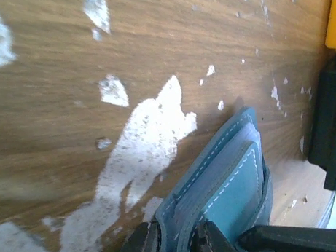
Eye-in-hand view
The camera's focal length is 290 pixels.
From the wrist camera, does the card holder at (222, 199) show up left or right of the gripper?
right

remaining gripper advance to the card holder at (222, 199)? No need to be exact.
1 cm

